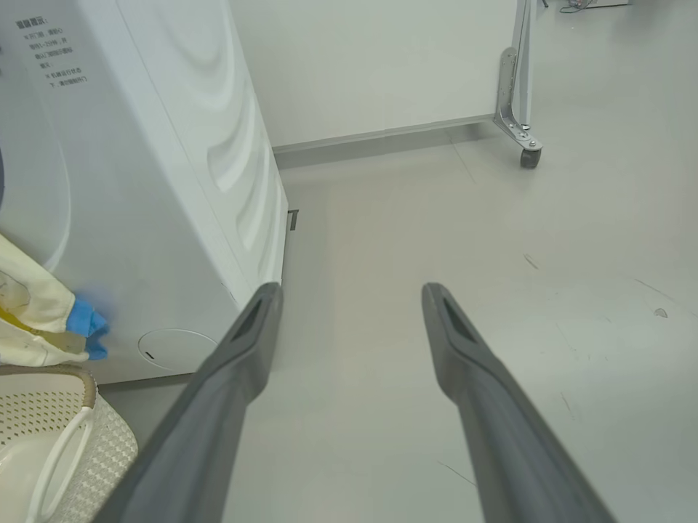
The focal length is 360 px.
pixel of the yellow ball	Not found
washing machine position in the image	(163, 181)
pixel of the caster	(530, 157)
